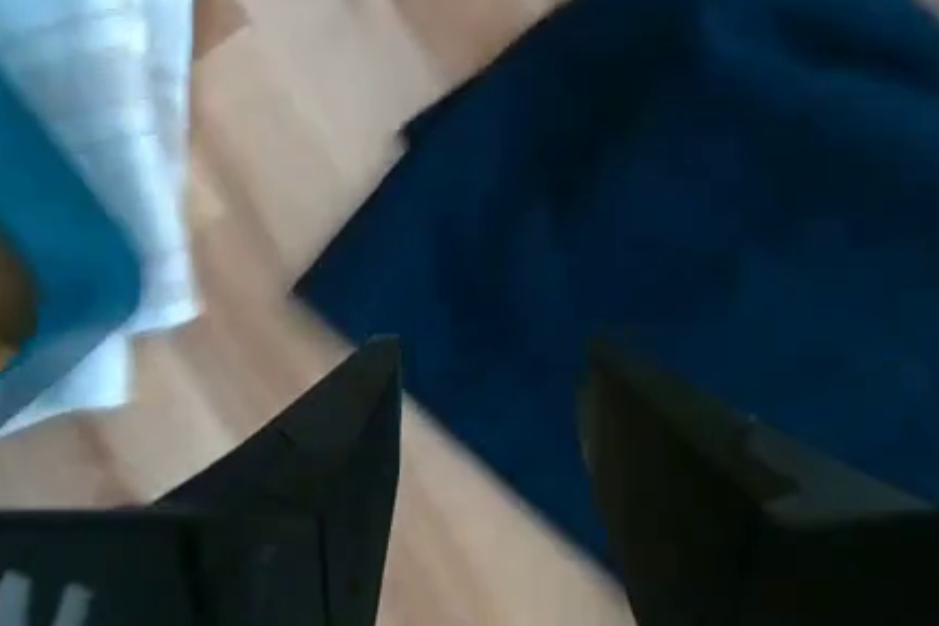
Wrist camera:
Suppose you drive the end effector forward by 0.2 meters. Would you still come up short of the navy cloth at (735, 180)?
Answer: no
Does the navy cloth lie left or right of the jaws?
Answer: right
